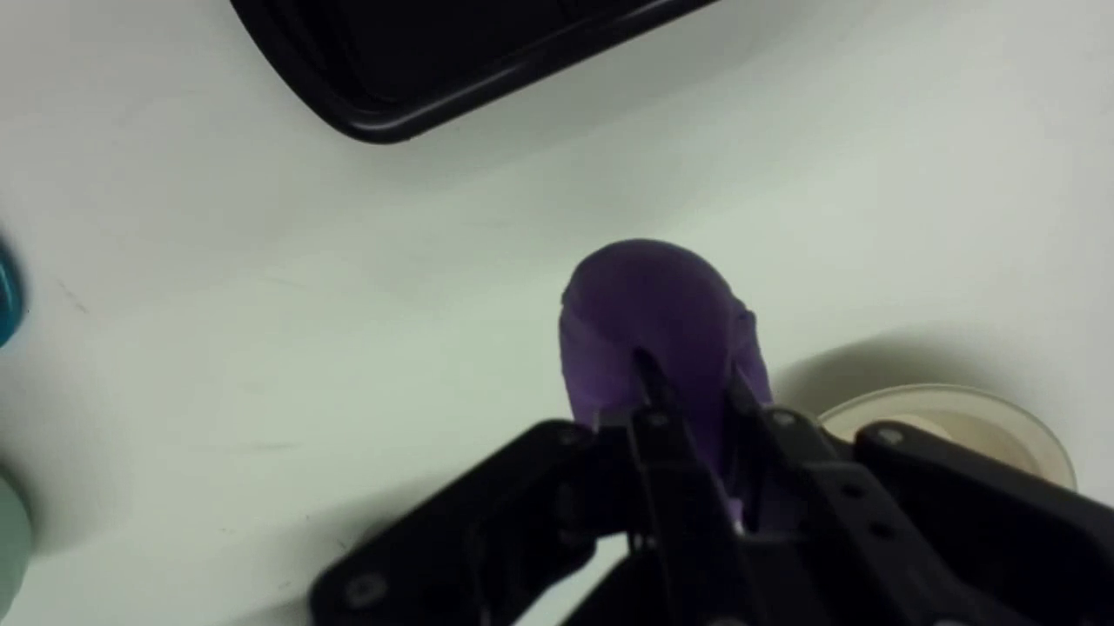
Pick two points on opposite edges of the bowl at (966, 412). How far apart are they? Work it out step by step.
Actual size ~ 10.1 cm
Opposite edges: (847, 400), (1063, 447)
Apparent size = sqrt((1063 - 847)**2 + (447 - 400)**2) = 221 px
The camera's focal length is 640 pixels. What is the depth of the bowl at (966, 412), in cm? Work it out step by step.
Depth = focal length * actual size / apparent size = 640 * 10.1 / 221 = 29.2 cm
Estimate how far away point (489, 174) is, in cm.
31.7
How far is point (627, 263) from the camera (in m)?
0.181
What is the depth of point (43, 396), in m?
0.387
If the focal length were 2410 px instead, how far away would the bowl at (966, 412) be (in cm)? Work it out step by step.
Depth = focal length * actual size / apparent size = 2410 * 10.1 / 221 = 110.1 cm
